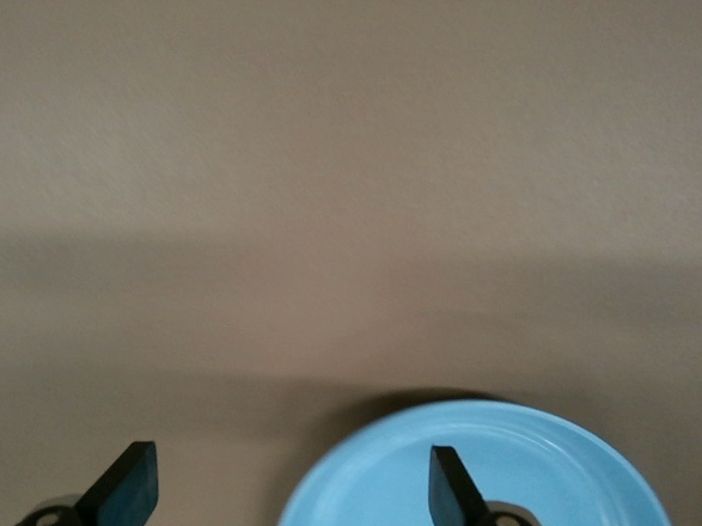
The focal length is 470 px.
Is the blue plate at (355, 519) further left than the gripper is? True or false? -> False
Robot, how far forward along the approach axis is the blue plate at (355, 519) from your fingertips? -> 77 millimeters ahead.
